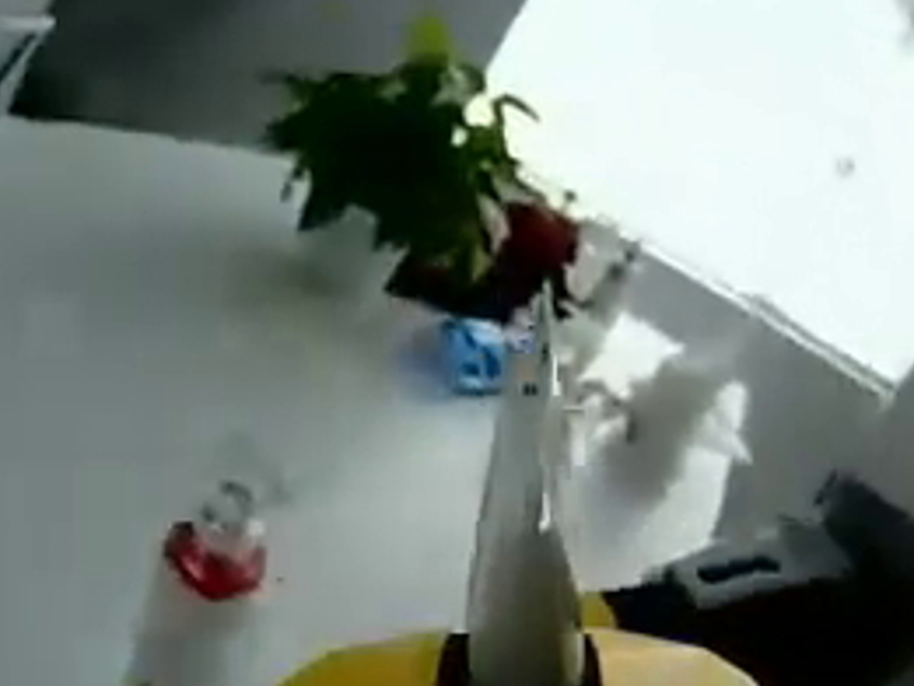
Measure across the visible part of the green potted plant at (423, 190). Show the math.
Real size ≈ 31.8 cm
Endpoints: (377, 74), (462, 285)
Size in pixels = sqrt((462 - 377)^2 + (285 - 74)^2) = 227 px
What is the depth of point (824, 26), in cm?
201.0
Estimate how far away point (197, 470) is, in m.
0.512
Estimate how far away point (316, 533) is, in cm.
52.3
